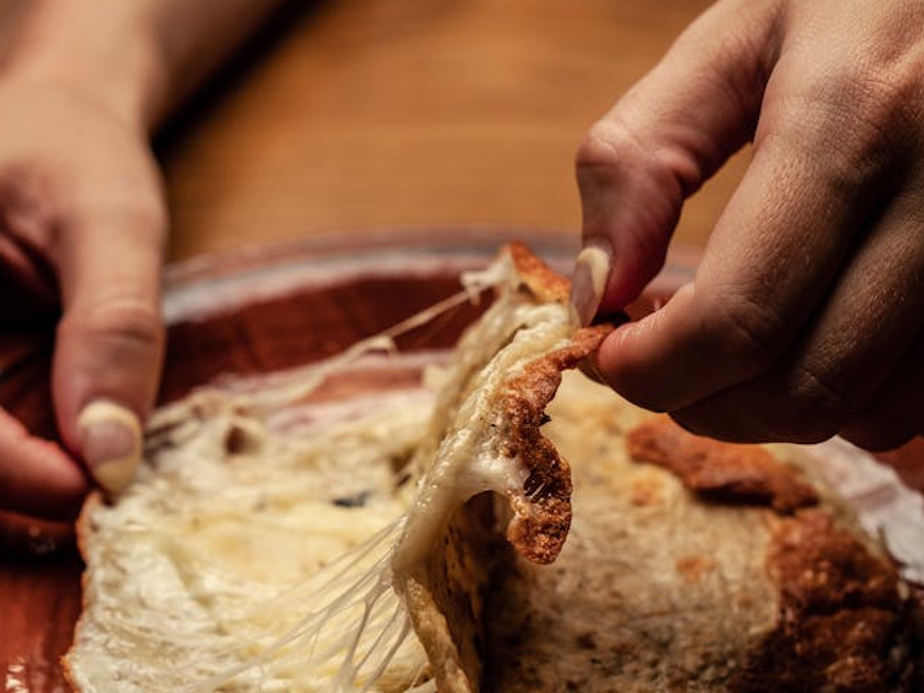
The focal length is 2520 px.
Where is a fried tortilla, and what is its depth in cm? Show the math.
Location: (489, 609)
Edge pixels: (87, 570), (905, 648)
Span in pixels = √((905 - 87)² + (648 - 570)²) = 822 px
Physical span ≈ 16.5 cm
Distance = focal length × physical span / span in pixels = 2520 × 16.5 / 822 = 50.6 cm
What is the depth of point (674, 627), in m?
0.52
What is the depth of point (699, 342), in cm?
45.8
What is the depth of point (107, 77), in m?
0.66
